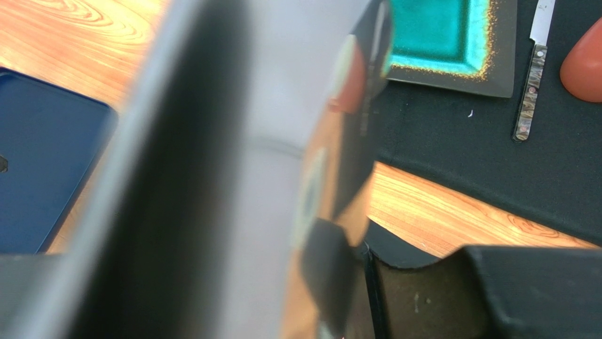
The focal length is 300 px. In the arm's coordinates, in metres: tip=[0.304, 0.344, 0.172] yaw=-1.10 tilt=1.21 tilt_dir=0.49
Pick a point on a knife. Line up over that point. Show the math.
Knife: pixel (540, 28)
Spot straight below the gripper: (307, 236)
Offset right in the image: about 0.261 m
Offset up in the image: about 0.220 m
Image right, in the arm's axes = (cos(yaw), sin(yaw)) = (cos(-1.10), sin(-1.10)) = (0.454, -0.891)
Image up, in the arm's axes = (-sin(yaw), cos(yaw)) = (0.891, 0.454)
Move = offset right * image right + offset up * image up = 0.261 * (0.454, -0.891) + 0.220 * (0.891, 0.454) = (0.315, -0.133) m
Goal = tip + move = (0.304, 0.344) + (0.315, -0.133) = (0.619, 0.211) m
Length of the move = sqrt(0.315^2 + (-0.133)^2) = 0.342 m
Lined up before moving (within 0.02 m)? 0.342 >= 0.02, so no
